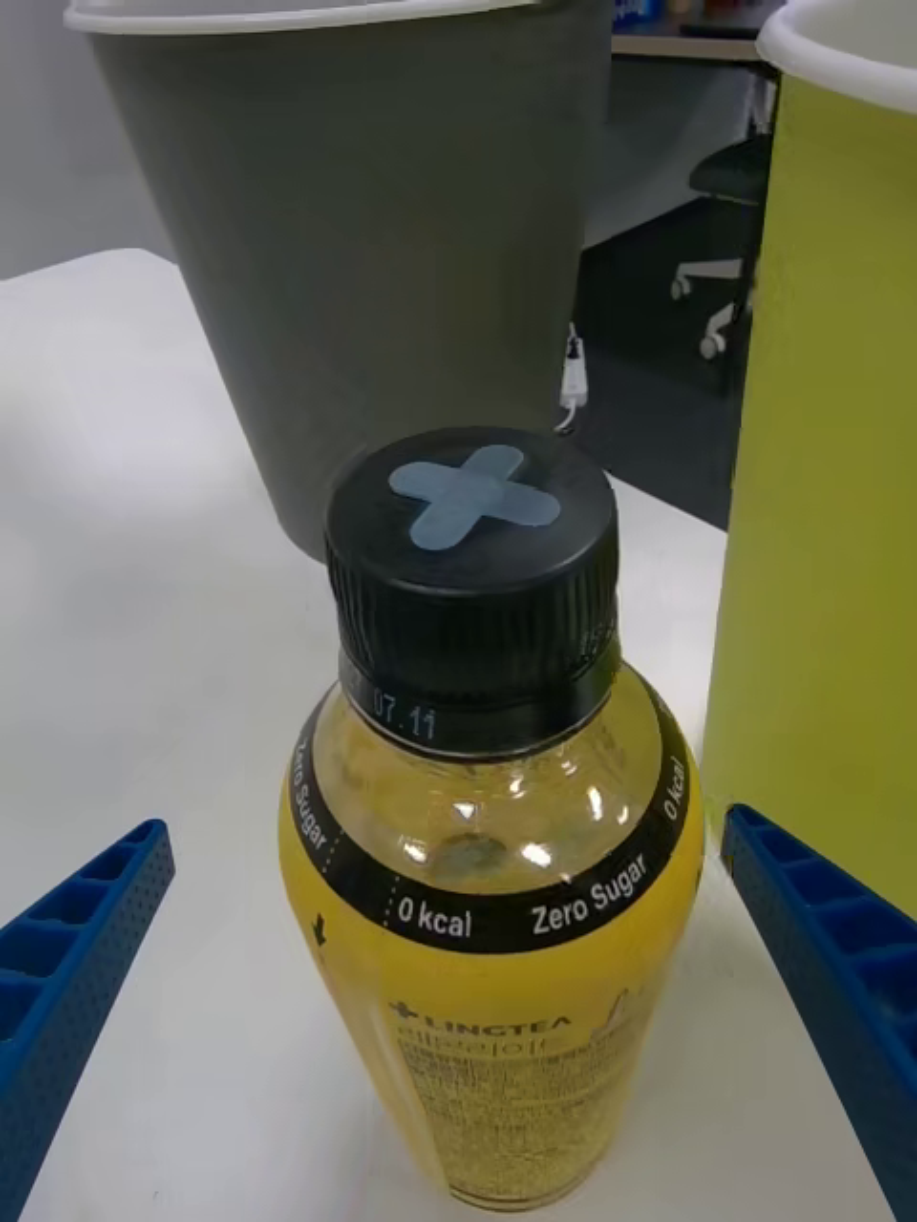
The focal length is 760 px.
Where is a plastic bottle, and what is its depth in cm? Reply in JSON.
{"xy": [495, 860], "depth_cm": 8.6}
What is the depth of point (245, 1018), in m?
0.24
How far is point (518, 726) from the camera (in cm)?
7.9
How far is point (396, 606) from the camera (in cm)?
6.9
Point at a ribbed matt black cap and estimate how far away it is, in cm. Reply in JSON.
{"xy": [459, 592], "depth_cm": 6.7}
